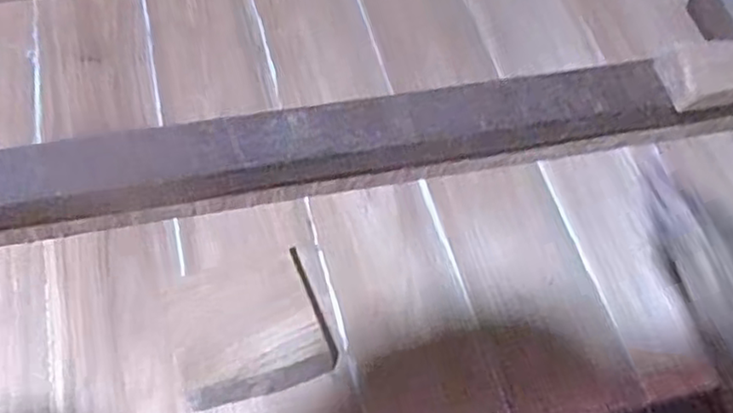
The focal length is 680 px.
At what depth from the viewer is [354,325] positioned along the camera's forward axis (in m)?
0.68

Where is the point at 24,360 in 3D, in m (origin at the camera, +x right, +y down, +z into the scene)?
(-0.309, 0.139, 0.596)

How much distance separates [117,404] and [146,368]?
38 millimetres

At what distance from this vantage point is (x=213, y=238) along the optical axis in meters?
0.68

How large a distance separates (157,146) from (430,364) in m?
0.32

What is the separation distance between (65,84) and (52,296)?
325 millimetres

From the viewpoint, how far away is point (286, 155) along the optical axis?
0.62 m

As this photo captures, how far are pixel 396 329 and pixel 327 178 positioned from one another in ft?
0.53

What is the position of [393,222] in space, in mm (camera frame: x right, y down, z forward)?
(25, 15, 699)

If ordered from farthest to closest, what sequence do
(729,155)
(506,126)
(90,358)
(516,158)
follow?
(729,155) > (516,158) > (506,126) > (90,358)

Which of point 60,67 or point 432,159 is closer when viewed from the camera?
point 432,159

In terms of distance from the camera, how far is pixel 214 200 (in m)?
0.67

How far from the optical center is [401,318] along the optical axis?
2.226ft

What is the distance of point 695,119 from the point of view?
0.77m

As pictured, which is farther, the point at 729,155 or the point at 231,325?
the point at 729,155

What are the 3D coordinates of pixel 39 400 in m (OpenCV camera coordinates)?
(-0.287, 0.170, 0.584)

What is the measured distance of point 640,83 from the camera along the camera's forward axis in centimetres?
68.5

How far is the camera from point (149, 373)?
0.60 meters

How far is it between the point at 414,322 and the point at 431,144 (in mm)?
172

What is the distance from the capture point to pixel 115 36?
83.0cm

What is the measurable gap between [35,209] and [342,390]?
0.32m

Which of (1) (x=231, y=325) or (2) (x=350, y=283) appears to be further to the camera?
(2) (x=350, y=283)

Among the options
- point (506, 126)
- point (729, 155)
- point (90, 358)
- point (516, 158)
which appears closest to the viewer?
point (90, 358)
